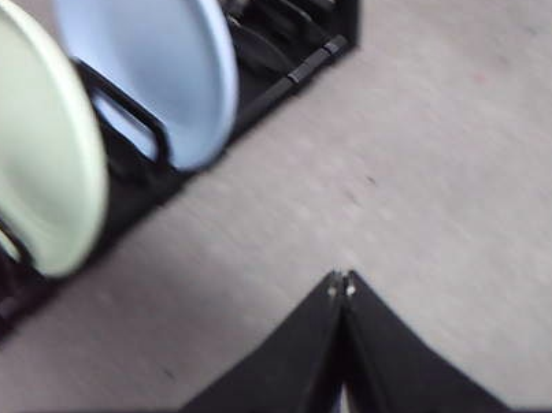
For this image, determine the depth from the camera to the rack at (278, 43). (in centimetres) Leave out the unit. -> 58.5
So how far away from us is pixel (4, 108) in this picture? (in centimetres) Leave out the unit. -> 46.8
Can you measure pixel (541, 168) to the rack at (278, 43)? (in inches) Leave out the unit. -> 10.5
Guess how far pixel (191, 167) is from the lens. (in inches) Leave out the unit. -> 20.1
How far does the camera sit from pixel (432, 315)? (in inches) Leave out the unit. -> 17.7
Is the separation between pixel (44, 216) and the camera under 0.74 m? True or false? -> true
